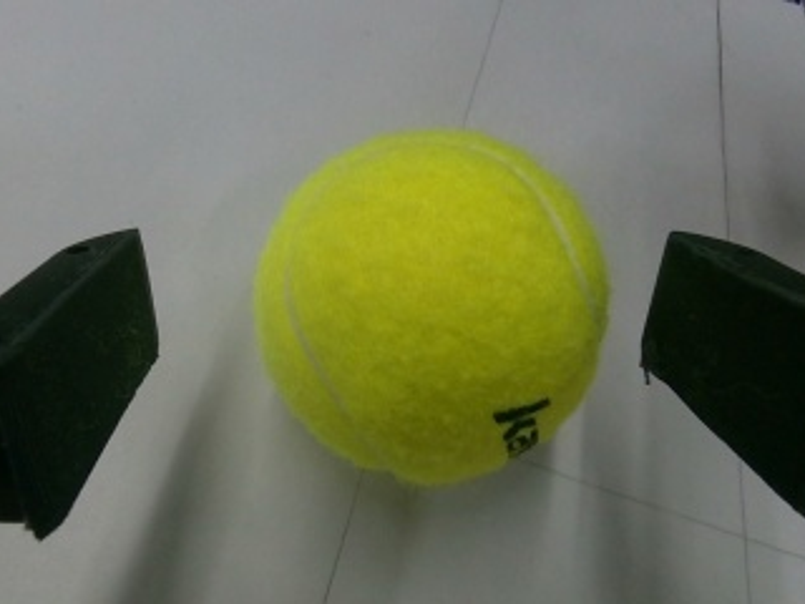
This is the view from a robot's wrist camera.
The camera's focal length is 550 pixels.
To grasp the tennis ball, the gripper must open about 6.0 cm.
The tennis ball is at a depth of 7.8 cm.
